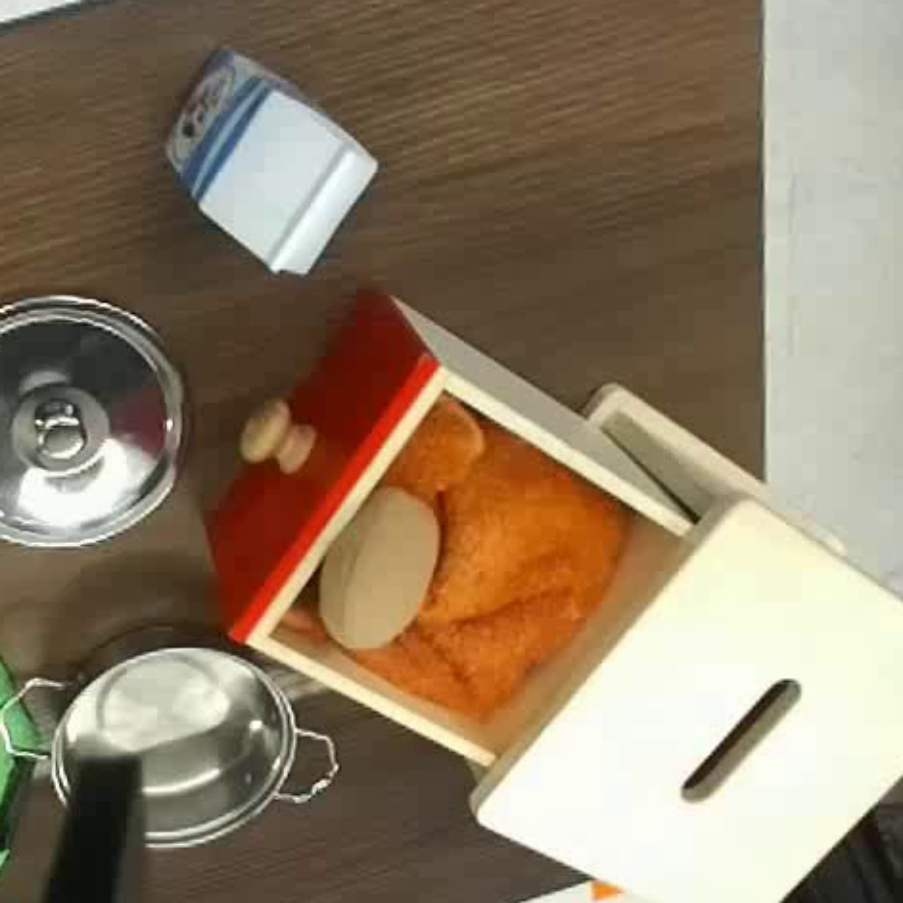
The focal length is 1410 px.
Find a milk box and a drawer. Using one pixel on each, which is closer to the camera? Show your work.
Milk box: pixel (269, 171), depth: about 40.1 cm
Drawer: pixel (275, 532), depth: about 47.3 cm
Compare the depths: 40.1 < 47.3
Answer: milk box
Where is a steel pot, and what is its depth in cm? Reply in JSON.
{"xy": [171, 725], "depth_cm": 58.5}
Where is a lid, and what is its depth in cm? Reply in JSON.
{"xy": [54, 424], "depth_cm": 50.4}
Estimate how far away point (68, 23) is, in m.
0.439
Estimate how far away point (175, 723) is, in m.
0.584
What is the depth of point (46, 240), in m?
0.471
